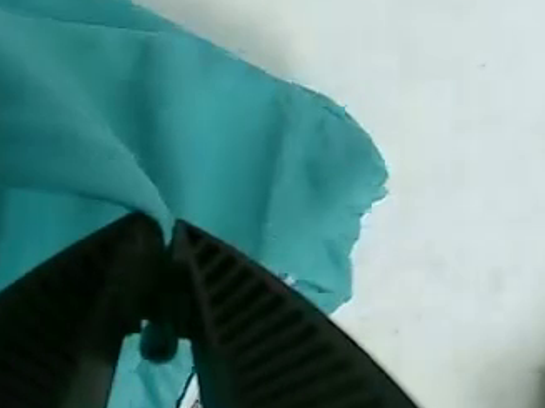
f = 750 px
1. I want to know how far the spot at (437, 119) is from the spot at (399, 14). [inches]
approximately 1.3 in
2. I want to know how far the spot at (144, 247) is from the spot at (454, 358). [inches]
approximately 5.7 in
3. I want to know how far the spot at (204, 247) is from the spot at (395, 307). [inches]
approximately 4.9 in
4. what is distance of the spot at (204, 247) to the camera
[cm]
approximately 12.8 cm
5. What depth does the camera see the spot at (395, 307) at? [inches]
approximately 9.4 in
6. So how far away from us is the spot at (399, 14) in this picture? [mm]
approximately 226 mm
